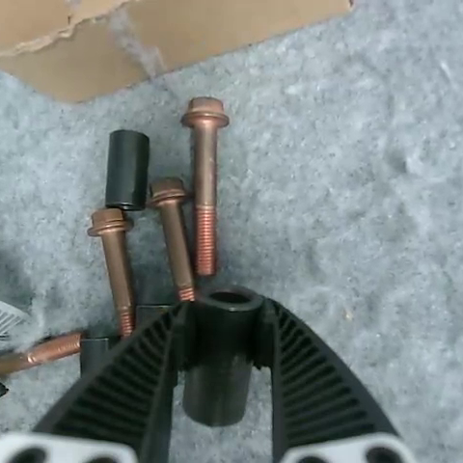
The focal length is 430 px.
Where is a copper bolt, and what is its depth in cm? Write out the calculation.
Location: (204, 116)
Endpoints: (205, 97), (205, 275)
Size in the image = 275 - 97 = 178 px
Physical size ≈ 7.4 cm
Depth = focal length · physical size / size in the image = 430 · 7.4 / 178 = 17.9 cm
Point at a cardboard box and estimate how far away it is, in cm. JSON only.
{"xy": [78, 50], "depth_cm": 18.3}
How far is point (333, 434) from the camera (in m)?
0.081
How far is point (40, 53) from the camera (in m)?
0.182
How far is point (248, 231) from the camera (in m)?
0.183
